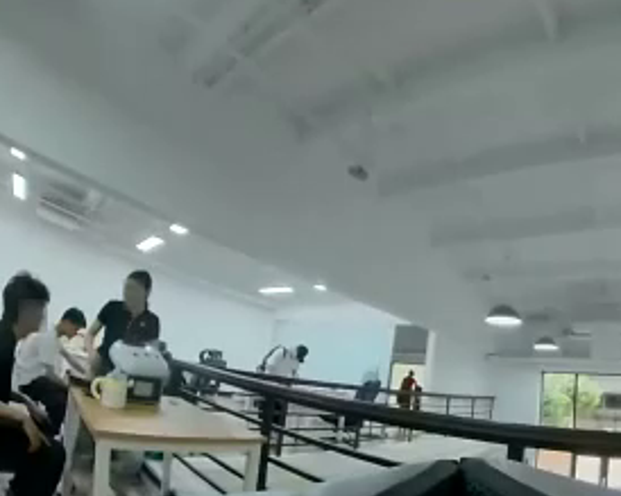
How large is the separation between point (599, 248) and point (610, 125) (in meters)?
2.231

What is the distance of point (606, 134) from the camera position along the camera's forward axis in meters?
2.437

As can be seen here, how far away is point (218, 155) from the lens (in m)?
3.666

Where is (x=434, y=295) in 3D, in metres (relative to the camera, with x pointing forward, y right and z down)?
(5.608, 2.070, 0.818)

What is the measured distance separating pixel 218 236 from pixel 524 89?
3.241 meters

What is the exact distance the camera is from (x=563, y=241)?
3940 mm

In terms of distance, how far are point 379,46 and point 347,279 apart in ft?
9.420

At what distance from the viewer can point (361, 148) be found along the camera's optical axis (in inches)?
162.17

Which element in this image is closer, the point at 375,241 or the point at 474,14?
the point at 474,14

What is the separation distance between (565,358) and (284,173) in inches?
239.99

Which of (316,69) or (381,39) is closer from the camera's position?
(381,39)

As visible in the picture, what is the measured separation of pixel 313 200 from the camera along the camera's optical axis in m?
4.305

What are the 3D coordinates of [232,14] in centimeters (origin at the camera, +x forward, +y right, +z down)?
(264.6, -73.6, -180.9)

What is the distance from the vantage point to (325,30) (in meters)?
2.751

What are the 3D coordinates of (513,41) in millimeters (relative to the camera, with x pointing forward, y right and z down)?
(2156, 1406, -1687)

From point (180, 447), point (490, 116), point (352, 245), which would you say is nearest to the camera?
point (180, 447)

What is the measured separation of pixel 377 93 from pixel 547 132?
1754mm

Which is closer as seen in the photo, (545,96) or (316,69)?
(545,96)

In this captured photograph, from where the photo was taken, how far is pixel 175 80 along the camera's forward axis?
3362 mm

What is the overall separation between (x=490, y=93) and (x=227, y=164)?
2.654 metres

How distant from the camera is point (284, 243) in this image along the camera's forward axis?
413.4 cm

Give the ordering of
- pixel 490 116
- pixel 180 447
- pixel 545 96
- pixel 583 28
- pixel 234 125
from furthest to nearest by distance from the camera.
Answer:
pixel 234 125 → pixel 490 116 → pixel 545 96 → pixel 583 28 → pixel 180 447

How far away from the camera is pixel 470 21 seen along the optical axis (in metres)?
2.180
